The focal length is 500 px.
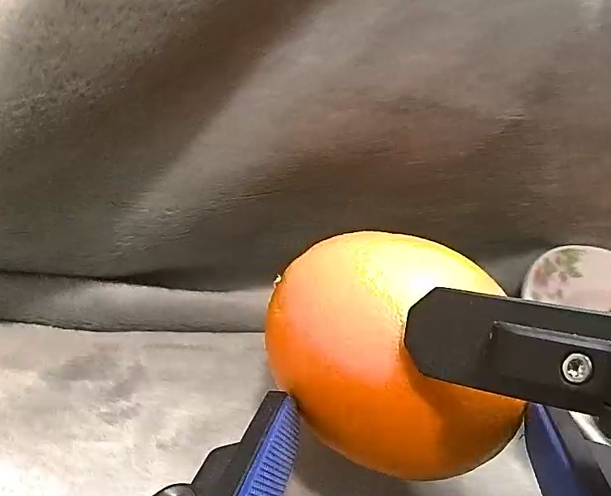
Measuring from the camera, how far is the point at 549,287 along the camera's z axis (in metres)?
0.234

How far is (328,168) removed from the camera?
17.4 centimetres

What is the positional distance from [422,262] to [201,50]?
0.088m

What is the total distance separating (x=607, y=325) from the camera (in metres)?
0.074

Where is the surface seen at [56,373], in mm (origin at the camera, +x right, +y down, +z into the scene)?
(-94, 44, 164)

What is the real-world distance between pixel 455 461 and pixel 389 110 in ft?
0.364

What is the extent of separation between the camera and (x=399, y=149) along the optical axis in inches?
6.73

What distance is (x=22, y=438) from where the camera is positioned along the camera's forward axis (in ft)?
0.461

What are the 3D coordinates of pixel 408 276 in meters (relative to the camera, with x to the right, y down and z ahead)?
(0.025, 0.007, 0.118)

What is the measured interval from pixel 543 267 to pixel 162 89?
0.656ft

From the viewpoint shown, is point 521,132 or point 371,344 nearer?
point 371,344

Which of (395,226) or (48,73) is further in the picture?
(395,226)

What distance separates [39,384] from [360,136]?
145mm

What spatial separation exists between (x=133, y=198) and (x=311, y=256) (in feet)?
0.250

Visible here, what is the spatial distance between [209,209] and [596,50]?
6.19 inches

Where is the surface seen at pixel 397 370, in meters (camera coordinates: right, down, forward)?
(0.020, 0.027, 0.106)

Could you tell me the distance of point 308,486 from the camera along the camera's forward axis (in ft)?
0.507

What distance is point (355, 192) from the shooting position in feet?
0.609

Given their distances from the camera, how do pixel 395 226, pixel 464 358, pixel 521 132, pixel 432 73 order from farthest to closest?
1. pixel 395 226
2. pixel 521 132
3. pixel 432 73
4. pixel 464 358

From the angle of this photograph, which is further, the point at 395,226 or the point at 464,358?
the point at 395,226

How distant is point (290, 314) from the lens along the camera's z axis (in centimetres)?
12.4

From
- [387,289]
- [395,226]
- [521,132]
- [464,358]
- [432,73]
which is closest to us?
[464,358]

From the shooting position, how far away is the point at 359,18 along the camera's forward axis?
0.471ft
